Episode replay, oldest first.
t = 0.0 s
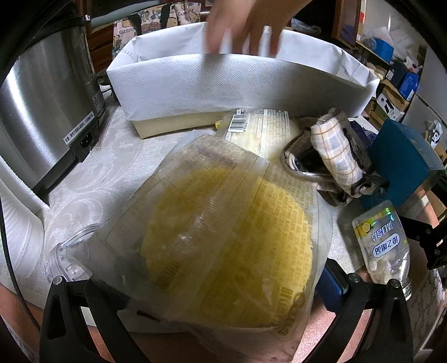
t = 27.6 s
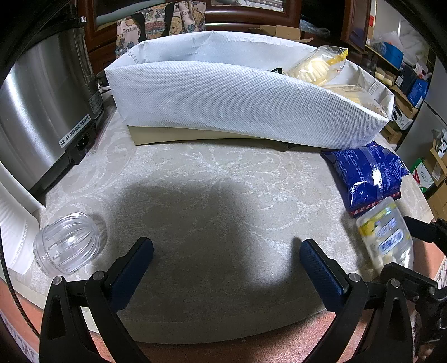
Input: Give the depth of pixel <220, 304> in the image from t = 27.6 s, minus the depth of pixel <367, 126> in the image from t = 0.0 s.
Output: -144 mm
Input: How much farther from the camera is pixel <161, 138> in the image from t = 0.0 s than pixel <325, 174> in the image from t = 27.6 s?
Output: 31 mm
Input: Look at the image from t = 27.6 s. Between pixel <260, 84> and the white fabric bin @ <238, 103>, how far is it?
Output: about 22 mm
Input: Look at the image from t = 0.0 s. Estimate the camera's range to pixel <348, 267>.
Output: about 97 mm
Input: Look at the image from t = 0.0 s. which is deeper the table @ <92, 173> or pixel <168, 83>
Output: the table @ <92, 173>
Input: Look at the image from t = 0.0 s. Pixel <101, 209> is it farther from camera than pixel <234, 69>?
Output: yes
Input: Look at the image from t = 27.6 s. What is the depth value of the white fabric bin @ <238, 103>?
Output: about 110 mm
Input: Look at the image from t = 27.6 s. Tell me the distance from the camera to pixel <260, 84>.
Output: about 94 mm
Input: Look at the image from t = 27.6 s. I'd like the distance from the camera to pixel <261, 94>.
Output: about 101 mm
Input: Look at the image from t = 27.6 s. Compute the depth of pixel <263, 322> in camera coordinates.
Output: about 80 mm
